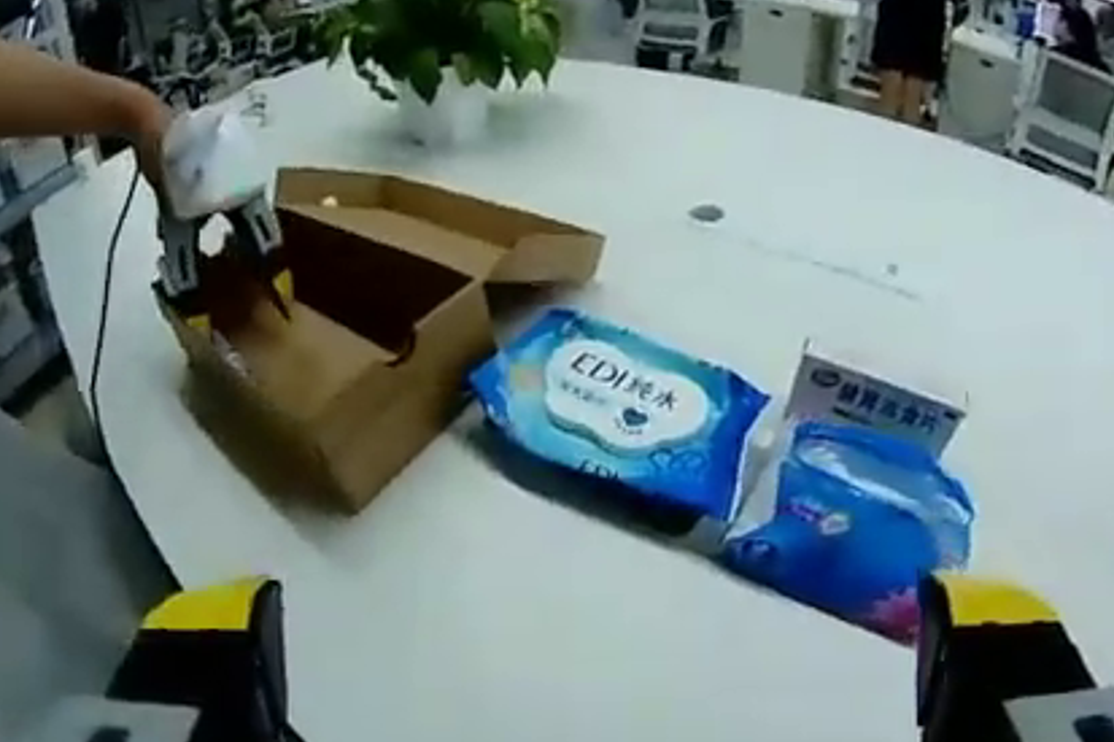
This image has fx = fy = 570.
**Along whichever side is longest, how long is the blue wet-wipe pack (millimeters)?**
173 millimeters

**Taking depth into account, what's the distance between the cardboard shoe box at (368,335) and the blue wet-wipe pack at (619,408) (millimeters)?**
248 millimeters

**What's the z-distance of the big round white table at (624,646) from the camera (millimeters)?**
267 millimeters

